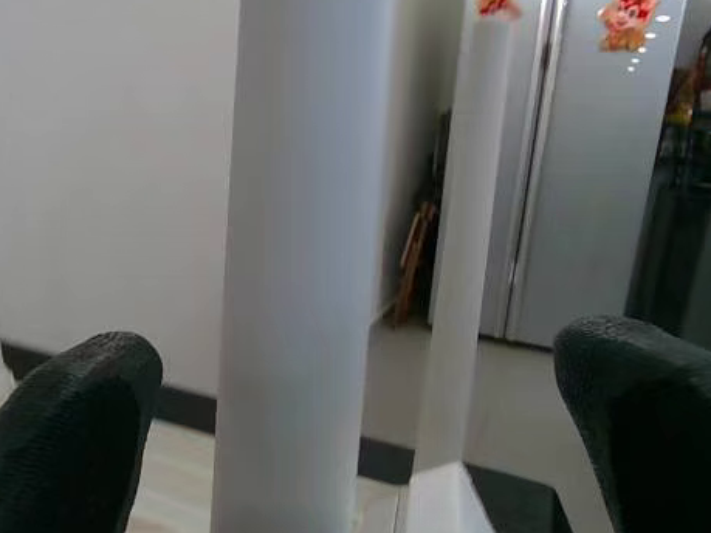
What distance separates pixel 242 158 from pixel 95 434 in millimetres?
42

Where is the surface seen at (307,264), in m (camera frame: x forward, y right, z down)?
(0.087, -0.007, 0.000)

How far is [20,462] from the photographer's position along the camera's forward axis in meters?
0.063

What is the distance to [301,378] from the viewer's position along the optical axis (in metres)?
0.086

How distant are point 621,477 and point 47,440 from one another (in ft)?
0.228

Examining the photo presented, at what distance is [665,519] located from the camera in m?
0.075

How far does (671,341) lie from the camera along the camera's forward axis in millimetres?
85

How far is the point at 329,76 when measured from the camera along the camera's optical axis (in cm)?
8.5

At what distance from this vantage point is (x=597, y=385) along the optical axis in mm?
89

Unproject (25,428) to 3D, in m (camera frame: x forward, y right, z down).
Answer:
(0.067, -0.036, 0.018)

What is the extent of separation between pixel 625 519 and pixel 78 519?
0.219 feet

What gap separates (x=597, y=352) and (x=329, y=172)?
46mm

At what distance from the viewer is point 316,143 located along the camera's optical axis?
86mm

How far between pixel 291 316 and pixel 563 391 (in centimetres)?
4.6

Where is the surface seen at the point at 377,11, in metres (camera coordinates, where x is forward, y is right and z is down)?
(0.086, 0.003, -0.035)

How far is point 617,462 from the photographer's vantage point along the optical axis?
0.083 metres

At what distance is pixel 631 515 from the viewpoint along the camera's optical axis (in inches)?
3.16
